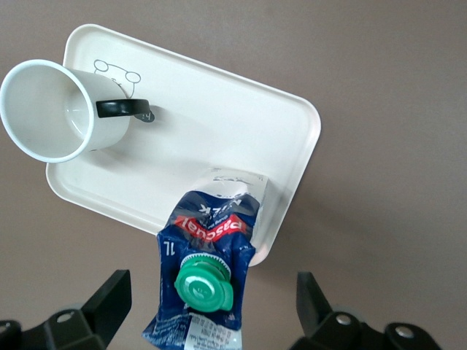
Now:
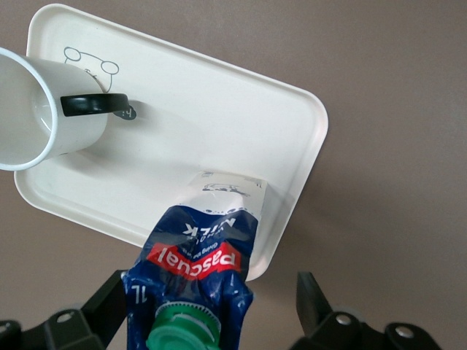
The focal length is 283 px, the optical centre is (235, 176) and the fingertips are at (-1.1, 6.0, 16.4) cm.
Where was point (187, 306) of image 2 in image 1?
[206, 256]
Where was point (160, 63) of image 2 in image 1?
[176, 74]
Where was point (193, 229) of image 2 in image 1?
[207, 208]
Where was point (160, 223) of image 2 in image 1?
[180, 203]
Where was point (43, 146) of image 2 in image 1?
[77, 143]
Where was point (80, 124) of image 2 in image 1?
[109, 124]
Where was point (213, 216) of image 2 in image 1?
[223, 200]
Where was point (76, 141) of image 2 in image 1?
[105, 139]
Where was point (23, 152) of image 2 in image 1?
[59, 147]
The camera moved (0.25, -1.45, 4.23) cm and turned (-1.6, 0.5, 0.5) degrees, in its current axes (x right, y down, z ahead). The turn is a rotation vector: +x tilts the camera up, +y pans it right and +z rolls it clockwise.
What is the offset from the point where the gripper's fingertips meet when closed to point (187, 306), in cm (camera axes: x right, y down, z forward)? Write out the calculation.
Match in image 1: (206, 256)
Lens distortion: small
Without the rotation = (206, 256) rotated by (1.6, -0.5, -0.5) degrees = (204, 248)
Disparity in y = 248 - 306 = -58 px
Pixels from centre = 248 - 176 = 72 px
Depth = (focal length * move down - pixels from centre * move ahead) / disparity = (283 * (-1.45) - 72 * 4.23) / (-58) = (-410.35 - 304.56) / (-58) = -714.91 / (-58) = 12.3 cm
Right of the camera = (x - centre x) * depth / focal length = (187 - 235) * 12.3 / 283 = -2.1 cm
Down from the camera = (y - centre y) * depth / focal length = (306 - 176) * 12.3 / 283 = 5.7 cm
Offset = (right, down, depth) - fingertips = (-2.1, 5.7, 12.3) - (-1.1, 6.0, 16.4) = (-1.0, -0.3, -4.1) cm
Would closing now pinch that exact spot? maybe
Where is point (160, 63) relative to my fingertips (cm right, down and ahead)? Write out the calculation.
Match in image 1: (176, 74)
Lens distortion: small
Without the rotation = (176, 74) rotated by (1.6, -0.5, -0.5) degrees = (172, 65)
Disparity in x = 172 - 160 = 12 px
Pixels from centre = 172 - 235 = -63 px
Depth = (focal length * move right - pixels from centre * move ahead) / disparity = (283 * 0.25 - (-63) * 4.23) / 12 = (70.75 - (-266.49)) / 12 = 337.24 / 12 = 28.1 cm
Right of the camera = (x - centre x) * depth / focal length = (160 - 235) * 28.1 / 283 = -7.4 cm
Down from the camera = (y - centre y) * depth / focal length = (63 - 176) * 28.1 / 283 = -11.2 cm
Offset = (right, down, depth) - fingertips = (-7.4, -11.2, 28.1) - (-1.1, 6.0, 16.4) = (-6.3, -17.2, 11.7) cm
Would closing now pinch that exact spot? no
